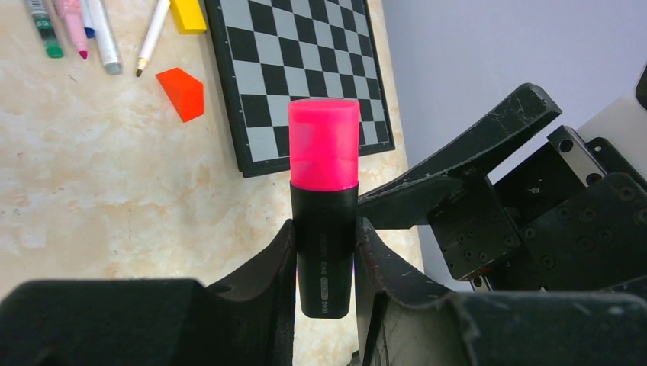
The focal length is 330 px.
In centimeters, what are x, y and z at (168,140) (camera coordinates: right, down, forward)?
(-14.7, -3.9, 30.1)

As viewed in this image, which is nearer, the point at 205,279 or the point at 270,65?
the point at 205,279

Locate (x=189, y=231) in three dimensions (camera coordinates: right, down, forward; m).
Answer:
(-0.130, 0.045, 0.307)

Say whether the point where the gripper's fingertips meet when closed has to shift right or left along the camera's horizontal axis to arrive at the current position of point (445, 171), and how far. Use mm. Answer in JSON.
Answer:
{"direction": "right", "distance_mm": 58}

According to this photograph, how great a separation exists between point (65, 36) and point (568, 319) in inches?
13.29

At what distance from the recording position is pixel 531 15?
54.6cm

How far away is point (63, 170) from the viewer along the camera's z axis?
0.787ft

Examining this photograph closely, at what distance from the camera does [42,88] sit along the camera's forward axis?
236 millimetres

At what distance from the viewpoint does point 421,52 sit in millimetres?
670

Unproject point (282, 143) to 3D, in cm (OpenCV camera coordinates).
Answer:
(-5.3, -4.5, 37.9)

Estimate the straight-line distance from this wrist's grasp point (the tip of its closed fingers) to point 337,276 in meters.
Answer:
0.023

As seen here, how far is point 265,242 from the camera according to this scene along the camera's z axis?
14.56 inches

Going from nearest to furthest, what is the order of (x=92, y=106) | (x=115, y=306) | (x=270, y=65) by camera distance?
(x=115, y=306) → (x=92, y=106) → (x=270, y=65)

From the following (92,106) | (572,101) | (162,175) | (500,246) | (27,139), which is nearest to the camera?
(500,246)

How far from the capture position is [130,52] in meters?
0.285

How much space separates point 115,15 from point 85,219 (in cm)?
17.4

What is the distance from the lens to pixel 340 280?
148 mm

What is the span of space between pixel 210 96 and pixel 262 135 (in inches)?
2.59

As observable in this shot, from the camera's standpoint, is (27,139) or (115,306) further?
(27,139)

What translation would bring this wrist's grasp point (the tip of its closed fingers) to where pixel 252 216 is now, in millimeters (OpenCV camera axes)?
(-84, 17, 212)

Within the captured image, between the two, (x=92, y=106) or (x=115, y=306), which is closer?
(x=115, y=306)

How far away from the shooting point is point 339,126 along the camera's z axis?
0.118 meters

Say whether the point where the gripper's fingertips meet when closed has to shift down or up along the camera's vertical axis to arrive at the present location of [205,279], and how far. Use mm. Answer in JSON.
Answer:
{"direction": "down", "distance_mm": 72}

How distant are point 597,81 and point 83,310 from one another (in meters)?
0.665

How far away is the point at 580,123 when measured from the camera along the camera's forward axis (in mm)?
521

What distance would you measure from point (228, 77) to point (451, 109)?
18.30 inches

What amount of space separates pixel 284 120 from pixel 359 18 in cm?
26.8
